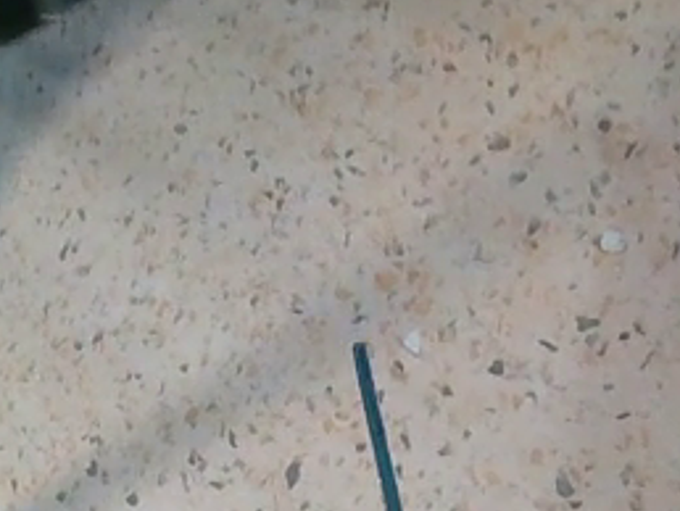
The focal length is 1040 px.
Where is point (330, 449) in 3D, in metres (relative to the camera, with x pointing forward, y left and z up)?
(0.191, 0.001, -0.036)

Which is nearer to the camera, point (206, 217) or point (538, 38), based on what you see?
point (538, 38)

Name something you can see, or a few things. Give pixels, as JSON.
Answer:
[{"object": "key", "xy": [388, 472]}]

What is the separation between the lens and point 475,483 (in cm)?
16.8

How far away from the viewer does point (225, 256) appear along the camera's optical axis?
8.77 inches

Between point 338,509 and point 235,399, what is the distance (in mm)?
36

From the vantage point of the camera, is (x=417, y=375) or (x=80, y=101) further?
(x=80, y=101)

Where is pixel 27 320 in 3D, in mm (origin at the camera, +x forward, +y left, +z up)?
(268, 79, -17)

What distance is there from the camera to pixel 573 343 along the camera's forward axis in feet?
0.530

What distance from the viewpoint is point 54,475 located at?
0.807ft

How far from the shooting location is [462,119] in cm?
18.7

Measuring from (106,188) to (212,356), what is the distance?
0.062m

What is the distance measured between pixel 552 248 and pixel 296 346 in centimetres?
5.8

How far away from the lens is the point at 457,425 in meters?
0.173

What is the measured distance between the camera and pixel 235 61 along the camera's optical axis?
0.235 metres

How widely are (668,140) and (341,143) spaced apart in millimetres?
70

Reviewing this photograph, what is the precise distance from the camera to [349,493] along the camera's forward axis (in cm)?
18.6
